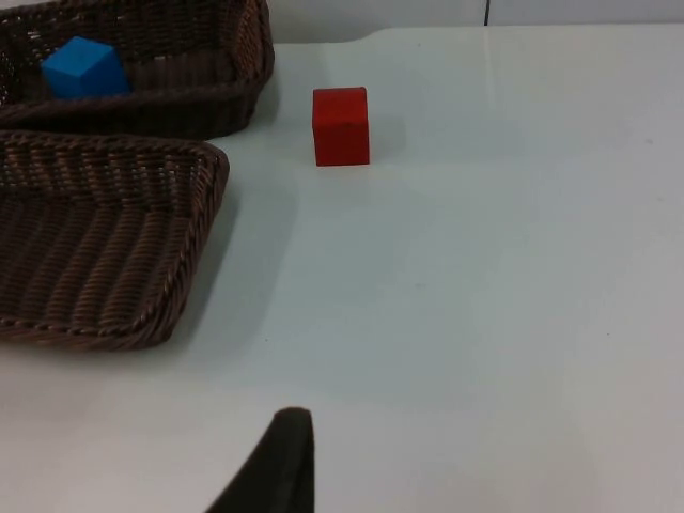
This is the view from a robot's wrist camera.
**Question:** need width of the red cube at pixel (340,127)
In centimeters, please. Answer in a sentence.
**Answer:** The width across the red cube at pixel (340,127) works out to 4.8 cm.

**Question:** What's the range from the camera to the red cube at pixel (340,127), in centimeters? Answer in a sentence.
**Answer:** From the viewpoint of this photo, the red cube at pixel (340,127) is 55.8 cm away.

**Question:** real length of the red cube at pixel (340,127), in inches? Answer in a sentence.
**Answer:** The longest side of the red cube at pixel (340,127) is approximately 2.6 in.

